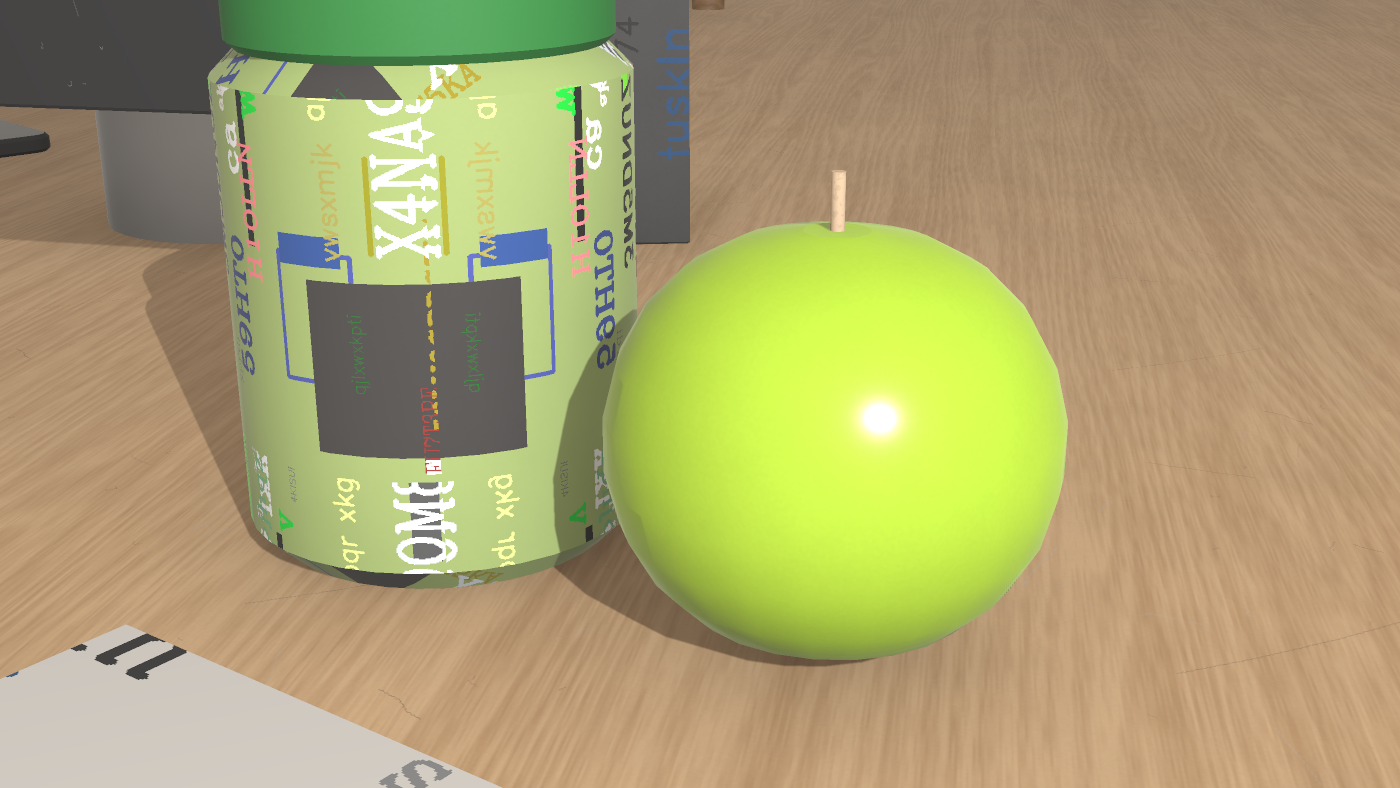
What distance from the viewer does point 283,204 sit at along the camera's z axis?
0.965ft

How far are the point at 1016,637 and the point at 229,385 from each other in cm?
23.6

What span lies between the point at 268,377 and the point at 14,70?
0.185 meters

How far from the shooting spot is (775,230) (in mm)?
284

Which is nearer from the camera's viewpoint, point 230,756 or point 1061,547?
point 230,756

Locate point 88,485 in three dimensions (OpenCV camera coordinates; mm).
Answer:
(-139, 21, 370)

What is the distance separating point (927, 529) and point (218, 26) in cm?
25.9

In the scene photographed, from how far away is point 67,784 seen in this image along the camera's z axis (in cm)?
18.2

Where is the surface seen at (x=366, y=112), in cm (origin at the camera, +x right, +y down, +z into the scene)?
(-5.8, -4.9, 28.3)

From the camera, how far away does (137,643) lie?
0.702 feet

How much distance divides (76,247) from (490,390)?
0.342 metres

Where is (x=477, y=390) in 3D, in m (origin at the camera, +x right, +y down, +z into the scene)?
(-0.041, -0.001, 0.302)

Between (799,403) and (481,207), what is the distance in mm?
76

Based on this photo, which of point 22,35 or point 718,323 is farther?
point 22,35

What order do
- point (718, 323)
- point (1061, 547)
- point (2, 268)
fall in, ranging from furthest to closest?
point (2, 268) > point (1061, 547) > point (718, 323)

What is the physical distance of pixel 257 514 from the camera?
330 mm

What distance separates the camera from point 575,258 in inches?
12.03

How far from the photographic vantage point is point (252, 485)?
329mm

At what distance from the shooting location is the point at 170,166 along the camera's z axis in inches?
22.92

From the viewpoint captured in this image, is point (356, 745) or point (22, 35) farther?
point (22, 35)

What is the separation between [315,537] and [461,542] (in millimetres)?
29

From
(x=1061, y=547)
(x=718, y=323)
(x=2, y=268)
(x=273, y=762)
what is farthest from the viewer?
(x=2, y=268)

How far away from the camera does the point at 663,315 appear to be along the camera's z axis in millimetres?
273
